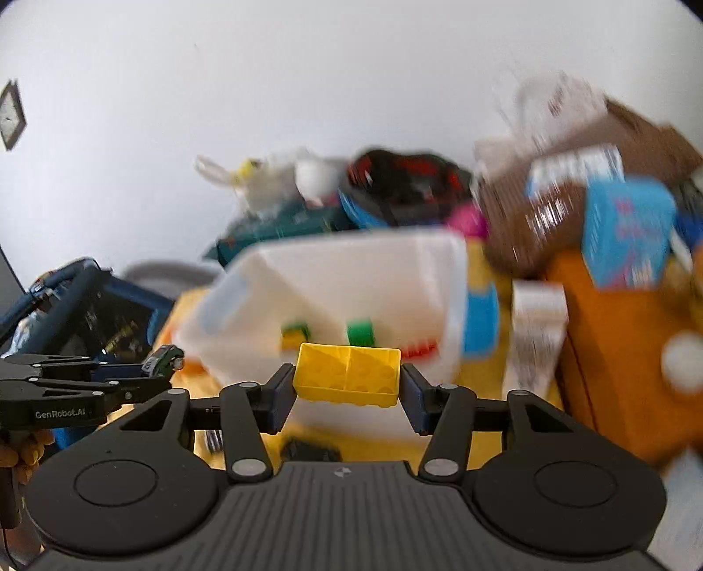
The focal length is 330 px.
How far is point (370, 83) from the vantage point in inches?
21.99

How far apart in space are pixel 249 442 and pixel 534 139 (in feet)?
1.92

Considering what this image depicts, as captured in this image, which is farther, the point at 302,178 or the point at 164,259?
the point at 164,259

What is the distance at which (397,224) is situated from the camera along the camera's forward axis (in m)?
0.53

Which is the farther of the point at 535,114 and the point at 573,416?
the point at 535,114

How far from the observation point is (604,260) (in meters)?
0.24

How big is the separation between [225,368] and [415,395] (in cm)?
25.0

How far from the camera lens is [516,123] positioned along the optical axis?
529mm

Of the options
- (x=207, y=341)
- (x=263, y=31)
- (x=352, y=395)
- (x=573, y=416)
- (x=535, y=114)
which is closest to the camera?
(x=352, y=395)

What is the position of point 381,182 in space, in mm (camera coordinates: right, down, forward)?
(63, -230, 637)

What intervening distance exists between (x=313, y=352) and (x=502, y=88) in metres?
0.64

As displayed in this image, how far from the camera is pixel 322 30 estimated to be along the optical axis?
0.50m

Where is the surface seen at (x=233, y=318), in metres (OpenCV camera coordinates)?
(-0.142, 0.027, 0.380)

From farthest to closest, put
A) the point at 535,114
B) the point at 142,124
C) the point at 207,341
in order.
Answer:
the point at 142,124 → the point at 535,114 → the point at 207,341

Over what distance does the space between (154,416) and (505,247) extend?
0.37 m

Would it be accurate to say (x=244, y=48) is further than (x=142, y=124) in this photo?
No

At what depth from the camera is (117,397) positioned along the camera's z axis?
0.529 feet

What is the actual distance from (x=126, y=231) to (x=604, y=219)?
4.150 feet

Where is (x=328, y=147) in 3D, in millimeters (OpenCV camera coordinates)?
(-47, -325, 669)

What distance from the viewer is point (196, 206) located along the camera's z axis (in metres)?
0.84

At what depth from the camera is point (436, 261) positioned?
1.109 feet

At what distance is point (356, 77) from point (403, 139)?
16.5 centimetres

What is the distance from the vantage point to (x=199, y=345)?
0.28 m
